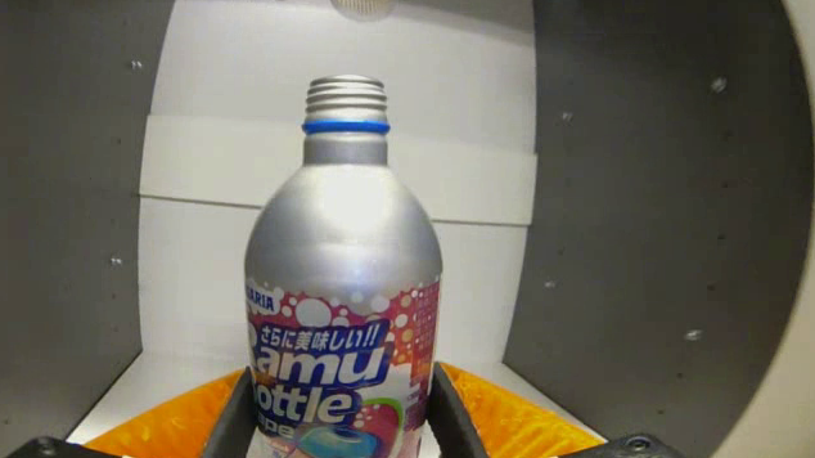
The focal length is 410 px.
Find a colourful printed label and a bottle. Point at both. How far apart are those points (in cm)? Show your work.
Colourful printed label: at (337, 346), depth ≈ 9.3 cm
Bottle: at (342, 260), depth ≈ 9.4 cm
Difference in the image plane ≈ 2.4 cm
Depth difference = 9.4 - 9.3 = 0.1 cm
Distance = √(difference in the image plane² + depth difference²) = √(2.4² + 0.1²) = 2.4 cm
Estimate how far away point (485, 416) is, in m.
0.096
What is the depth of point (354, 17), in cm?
31.7
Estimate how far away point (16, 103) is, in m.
0.139
